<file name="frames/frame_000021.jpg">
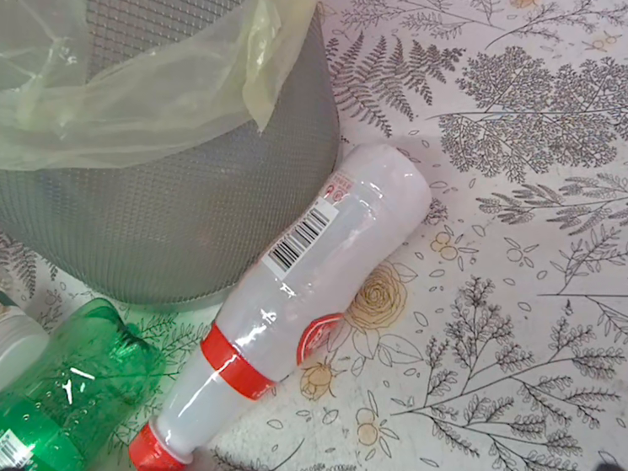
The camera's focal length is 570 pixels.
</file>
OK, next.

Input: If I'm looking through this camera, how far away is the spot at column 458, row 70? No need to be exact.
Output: 0.40 m
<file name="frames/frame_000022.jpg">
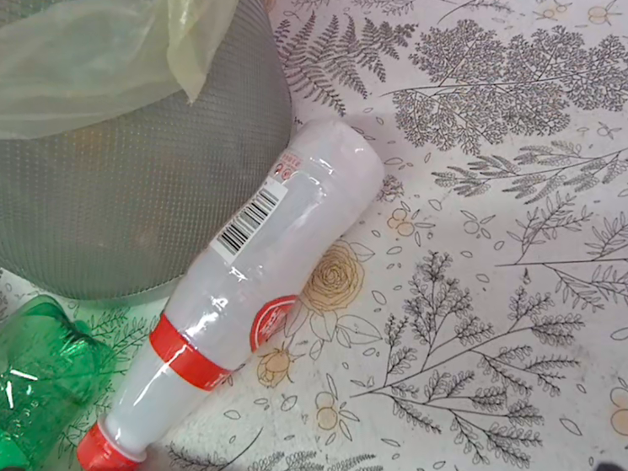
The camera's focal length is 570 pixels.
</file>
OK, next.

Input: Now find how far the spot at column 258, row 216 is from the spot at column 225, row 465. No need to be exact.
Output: 0.12 m
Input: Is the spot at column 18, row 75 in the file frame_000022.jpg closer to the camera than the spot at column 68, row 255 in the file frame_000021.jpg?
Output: yes
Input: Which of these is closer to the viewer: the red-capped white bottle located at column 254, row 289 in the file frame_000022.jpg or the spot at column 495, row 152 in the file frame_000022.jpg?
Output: the red-capped white bottle located at column 254, row 289 in the file frame_000022.jpg
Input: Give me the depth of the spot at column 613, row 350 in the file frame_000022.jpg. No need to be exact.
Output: 0.28 m
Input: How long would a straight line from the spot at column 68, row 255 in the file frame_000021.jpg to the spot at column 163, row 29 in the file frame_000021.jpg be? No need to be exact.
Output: 0.15 m
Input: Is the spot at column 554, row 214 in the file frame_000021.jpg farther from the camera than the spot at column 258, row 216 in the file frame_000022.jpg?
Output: yes
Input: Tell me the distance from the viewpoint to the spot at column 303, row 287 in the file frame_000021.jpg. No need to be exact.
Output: 0.30 m
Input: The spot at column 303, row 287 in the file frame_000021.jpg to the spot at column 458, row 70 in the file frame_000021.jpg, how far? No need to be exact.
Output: 0.21 m
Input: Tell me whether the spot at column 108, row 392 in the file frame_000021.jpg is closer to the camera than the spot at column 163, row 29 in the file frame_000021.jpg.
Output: no
